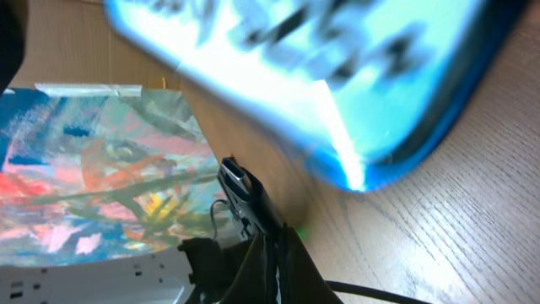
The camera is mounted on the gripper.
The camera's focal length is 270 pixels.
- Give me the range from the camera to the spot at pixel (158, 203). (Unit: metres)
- ~1.154 metres
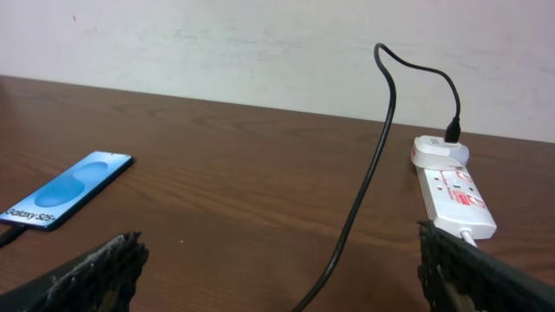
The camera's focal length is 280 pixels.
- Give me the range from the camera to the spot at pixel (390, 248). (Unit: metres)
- ~0.304 metres
